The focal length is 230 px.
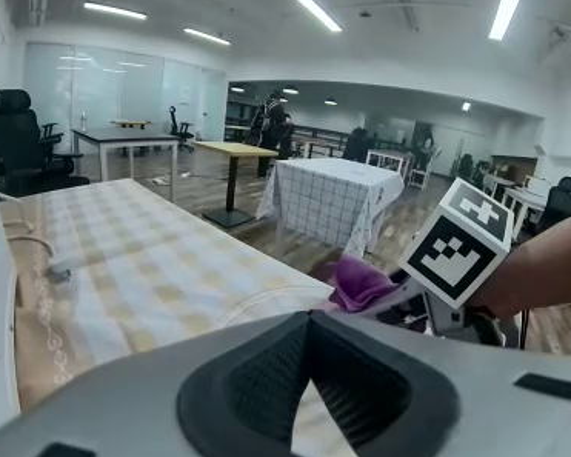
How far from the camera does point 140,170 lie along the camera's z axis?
3480 mm

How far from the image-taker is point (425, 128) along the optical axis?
4381 millimetres

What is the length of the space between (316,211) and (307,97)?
4.847 meters

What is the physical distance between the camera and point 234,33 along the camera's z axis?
4675mm

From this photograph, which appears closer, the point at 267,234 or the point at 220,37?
the point at 267,234

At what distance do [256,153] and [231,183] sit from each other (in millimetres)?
453

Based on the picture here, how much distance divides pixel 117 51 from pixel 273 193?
17.658 ft

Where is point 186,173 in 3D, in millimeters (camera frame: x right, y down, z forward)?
(-1670, -906, 3711)

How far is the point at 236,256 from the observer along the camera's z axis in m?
0.423

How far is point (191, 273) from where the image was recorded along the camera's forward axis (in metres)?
0.361

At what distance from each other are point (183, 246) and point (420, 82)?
5.038m

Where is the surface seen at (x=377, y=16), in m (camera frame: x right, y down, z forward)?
(1.685, -3.950, 3.084)

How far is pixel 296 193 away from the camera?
1.345 meters

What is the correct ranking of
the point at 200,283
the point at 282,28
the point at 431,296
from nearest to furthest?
the point at 431,296 → the point at 200,283 → the point at 282,28

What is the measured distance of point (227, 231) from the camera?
2.080 metres

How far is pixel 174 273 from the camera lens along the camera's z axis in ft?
1.160

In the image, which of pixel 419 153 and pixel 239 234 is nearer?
pixel 239 234

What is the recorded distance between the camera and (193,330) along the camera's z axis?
26.4 centimetres

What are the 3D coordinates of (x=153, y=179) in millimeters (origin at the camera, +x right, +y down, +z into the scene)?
(-1956, -684, 3150)

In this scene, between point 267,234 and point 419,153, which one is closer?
point 267,234

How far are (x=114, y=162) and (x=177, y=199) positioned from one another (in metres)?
2.203

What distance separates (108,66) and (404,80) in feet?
20.179

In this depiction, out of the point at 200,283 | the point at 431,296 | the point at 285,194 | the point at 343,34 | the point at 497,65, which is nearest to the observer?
the point at 431,296
